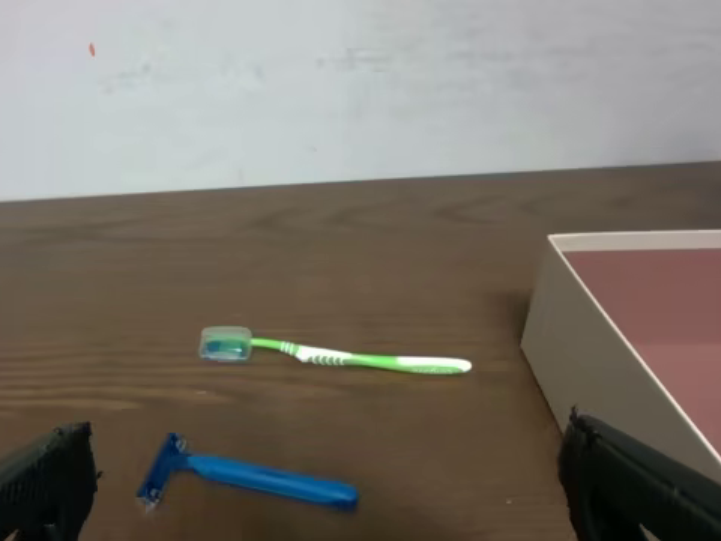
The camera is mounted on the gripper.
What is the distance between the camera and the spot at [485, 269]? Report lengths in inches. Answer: The depth is 17.7 in.
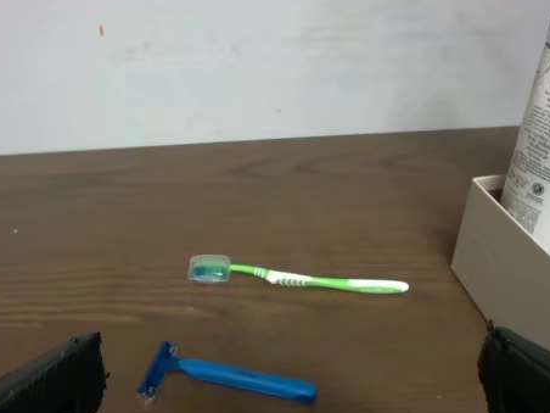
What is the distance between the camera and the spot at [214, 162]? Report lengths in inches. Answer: The depth is 21.6 in.
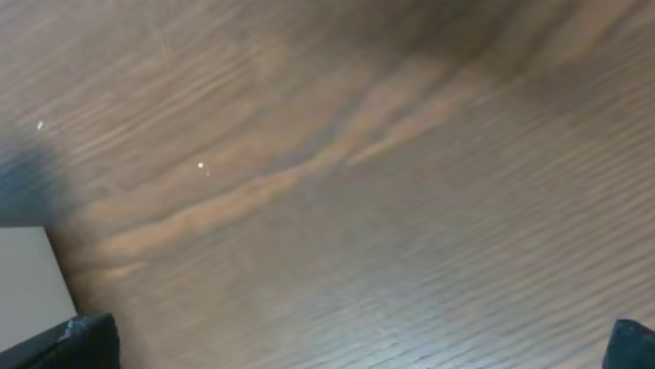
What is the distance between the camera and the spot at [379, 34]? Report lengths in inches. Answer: The depth is 10.9 in.
